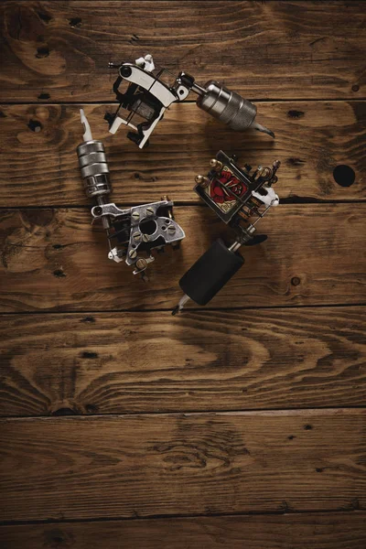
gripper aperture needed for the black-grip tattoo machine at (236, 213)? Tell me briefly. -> Width-wise, the black-grip tattoo machine at (236, 213) comes in at 7.6 centimetres.
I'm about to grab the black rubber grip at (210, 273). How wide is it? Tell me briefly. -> Width-wise, the black rubber grip at (210, 273) comes in at 3.3 centimetres.
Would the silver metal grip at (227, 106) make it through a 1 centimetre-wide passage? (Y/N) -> N
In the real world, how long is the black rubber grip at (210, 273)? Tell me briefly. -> The physical length of the black rubber grip at (210, 273) comes to roughly 5.4 centimetres.
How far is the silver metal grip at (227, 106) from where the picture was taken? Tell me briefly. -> Along the camera's viewing axis, the silver metal grip at (227, 106) is 78.3 centimetres out.
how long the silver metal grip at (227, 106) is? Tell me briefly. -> The longest measurement of the silver metal grip at (227, 106) is around 5.0 centimetres.
